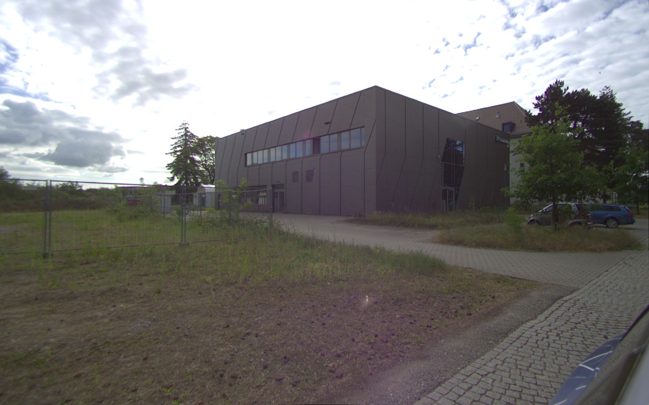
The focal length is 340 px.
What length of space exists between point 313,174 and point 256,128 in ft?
39.4

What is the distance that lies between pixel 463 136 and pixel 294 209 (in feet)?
62.5

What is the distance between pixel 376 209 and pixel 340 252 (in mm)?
17717

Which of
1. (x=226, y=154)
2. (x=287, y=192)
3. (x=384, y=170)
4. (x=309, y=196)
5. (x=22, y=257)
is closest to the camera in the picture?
(x=22, y=257)

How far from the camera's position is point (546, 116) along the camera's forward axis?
45944mm

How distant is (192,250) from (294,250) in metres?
3.15

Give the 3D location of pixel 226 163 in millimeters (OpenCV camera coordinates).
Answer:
(-12733, -4622, 45600)

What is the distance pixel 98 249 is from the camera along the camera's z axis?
31.2 ft

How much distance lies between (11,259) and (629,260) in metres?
15.1

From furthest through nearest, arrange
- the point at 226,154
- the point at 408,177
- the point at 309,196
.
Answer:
1. the point at 226,154
2. the point at 309,196
3. the point at 408,177

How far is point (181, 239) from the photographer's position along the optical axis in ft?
39.1

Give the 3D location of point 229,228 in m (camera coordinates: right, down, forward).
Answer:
(-3.72, 1.17, 13.72)

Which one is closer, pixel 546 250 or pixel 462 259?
pixel 462 259

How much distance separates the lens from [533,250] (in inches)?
412

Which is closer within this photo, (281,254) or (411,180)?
(281,254)

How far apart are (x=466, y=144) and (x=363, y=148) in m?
15.0

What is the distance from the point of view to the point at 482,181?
125 feet

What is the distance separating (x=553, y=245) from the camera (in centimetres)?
1067

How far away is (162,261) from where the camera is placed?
27.2 feet

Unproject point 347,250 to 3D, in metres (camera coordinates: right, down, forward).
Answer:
(0.76, 1.36, 9.22)

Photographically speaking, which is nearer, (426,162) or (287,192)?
(426,162)

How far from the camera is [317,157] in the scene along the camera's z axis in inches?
1218

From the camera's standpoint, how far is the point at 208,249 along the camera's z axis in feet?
30.8
